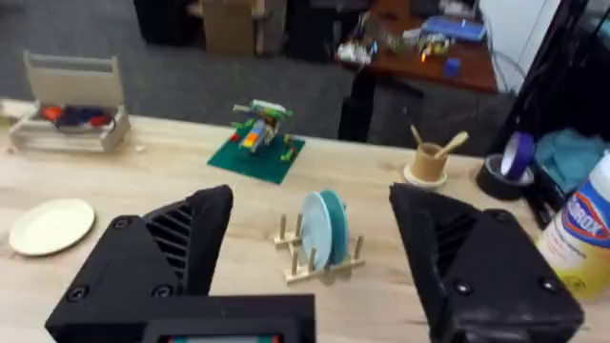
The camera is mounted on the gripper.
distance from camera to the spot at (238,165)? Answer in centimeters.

71.2 cm, roughly.

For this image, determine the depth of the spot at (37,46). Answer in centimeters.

I'd say 316.4 cm.

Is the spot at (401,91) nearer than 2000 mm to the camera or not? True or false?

False

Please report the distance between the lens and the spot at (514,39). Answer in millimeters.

It's 2603 mm away.

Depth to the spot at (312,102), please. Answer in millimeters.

The camera is 2731 mm from the spot at (312,102).

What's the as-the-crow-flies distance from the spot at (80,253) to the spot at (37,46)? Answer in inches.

Looks like 141.8 in.

